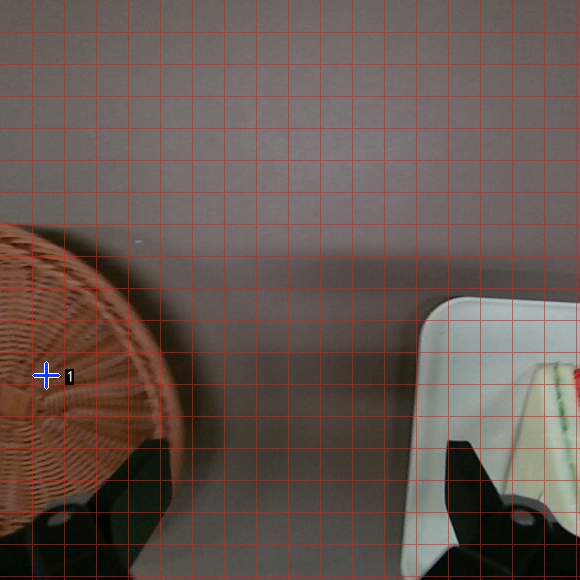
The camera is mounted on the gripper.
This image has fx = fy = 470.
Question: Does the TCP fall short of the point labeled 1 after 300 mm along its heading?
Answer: No

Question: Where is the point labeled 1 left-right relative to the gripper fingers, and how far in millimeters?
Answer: left: 222

